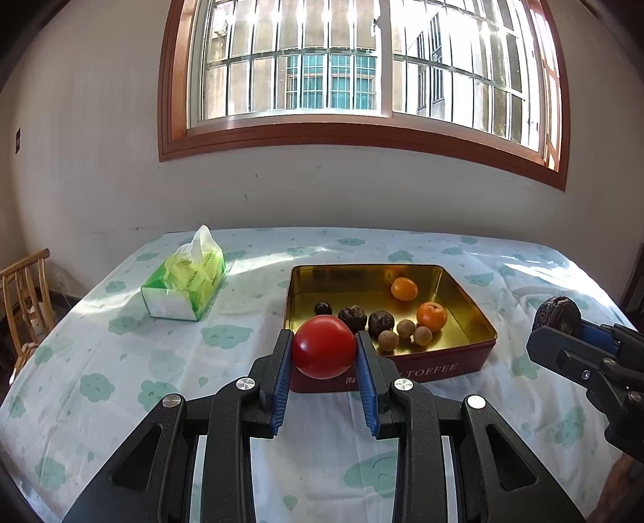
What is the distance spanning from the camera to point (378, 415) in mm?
69

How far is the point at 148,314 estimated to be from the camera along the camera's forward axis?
31.4 cm

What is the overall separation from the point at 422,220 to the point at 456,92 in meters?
0.592

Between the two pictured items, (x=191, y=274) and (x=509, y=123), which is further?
(x=509, y=123)

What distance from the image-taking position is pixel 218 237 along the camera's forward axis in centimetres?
57.1

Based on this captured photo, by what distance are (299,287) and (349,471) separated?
0.862ft

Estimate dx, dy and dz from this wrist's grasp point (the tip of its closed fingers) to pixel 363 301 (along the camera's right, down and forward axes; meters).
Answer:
(0.060, 0.008, 0.230)

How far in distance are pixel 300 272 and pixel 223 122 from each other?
2.250 feet

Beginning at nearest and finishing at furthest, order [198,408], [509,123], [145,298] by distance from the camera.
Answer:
[198,408] < [145,298] < [509,123]

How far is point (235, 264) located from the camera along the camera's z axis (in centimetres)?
45.9

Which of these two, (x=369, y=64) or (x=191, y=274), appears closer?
(x=191, y=274)

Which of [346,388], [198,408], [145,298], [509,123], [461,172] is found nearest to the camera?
[198,408]

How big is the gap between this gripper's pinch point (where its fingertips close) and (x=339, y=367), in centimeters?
2.7

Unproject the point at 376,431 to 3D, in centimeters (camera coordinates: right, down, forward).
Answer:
(1.7, 5.2, 6.7)

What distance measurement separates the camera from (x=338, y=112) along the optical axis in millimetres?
675

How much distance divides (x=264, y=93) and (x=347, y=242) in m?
0.703

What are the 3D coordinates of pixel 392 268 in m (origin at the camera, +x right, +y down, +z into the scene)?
(0.104, -0.006, 0.364)

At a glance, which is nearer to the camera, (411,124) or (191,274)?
(191,274)

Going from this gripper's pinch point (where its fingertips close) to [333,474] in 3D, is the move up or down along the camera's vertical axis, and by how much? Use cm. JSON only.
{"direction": "down", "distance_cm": 12.9}

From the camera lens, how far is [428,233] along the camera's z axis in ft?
2.067

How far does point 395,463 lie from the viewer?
15.6 centimetres

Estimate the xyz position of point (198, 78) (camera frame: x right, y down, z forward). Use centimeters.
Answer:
(-47.2, -73.2, 62.7)

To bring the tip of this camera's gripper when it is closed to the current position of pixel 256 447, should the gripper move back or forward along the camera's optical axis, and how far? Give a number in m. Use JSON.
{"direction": "forward", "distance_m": 0.037}

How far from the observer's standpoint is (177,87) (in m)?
0.561

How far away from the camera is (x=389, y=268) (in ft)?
1.195

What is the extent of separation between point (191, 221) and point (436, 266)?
0.778 metres

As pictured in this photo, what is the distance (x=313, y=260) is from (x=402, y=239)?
247mm
